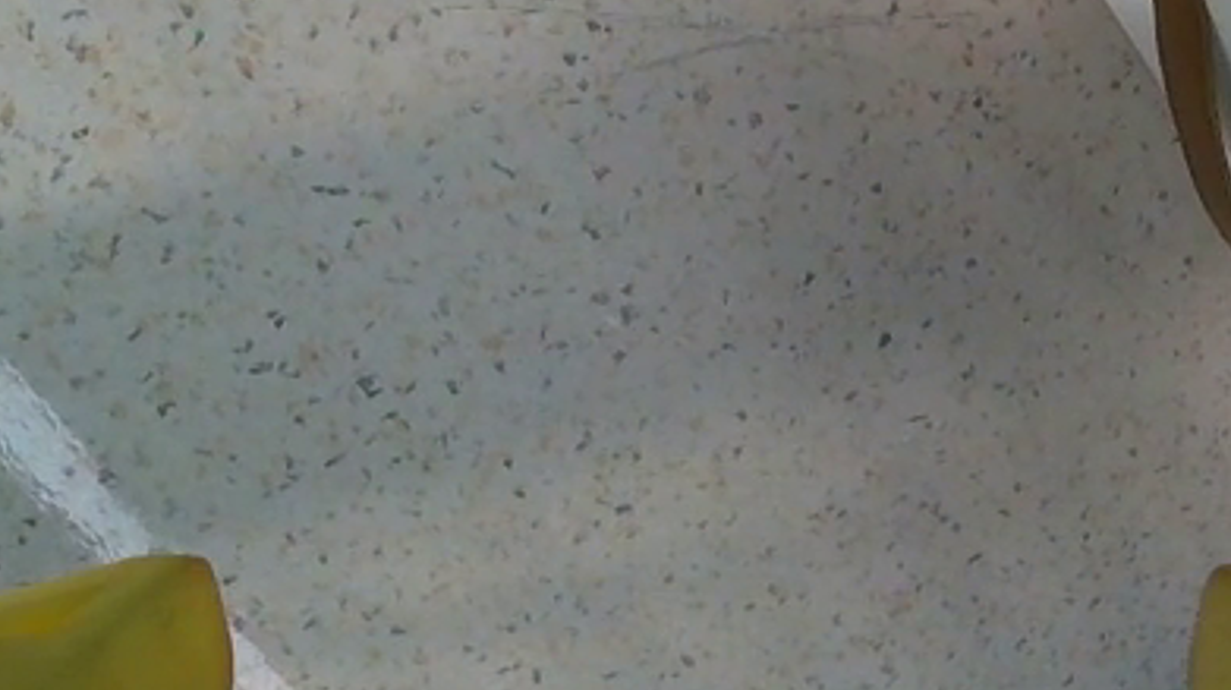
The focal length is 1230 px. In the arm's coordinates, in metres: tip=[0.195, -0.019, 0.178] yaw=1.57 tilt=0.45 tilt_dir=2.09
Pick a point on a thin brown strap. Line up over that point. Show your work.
Thin brown strap: at (1188, 77)
Where the gripper would land: (384, 152)
Gap right in the image ≈ 0.162 m
Gap up in the image ≈ 0.012 m
Image right, in the arm's axes = (cos(yaw), sin(yaw)) = (cos(1.57), sin(1.57)) = (0.001, 1.000)
Image up, in the arm's axes = (-sin(yaw), cos(yaw)) = (-1.000, 0.001)
Move = gap right · image right + gap up · image up = 0.162 · (0.001, 1.000) + 0.012 · (-1.000, 0.001) = (-0.012, 0.162) m
Target = tip + move = (0.195, -0.019) + (-0.012, 0.162) = (0.183, 0.143) m
Length of the move = √((-0.012)² + 0.162²) = 0.162 m
Lined up before moving (within 0.02 m)? 0.162 ≥ 0.02, so no
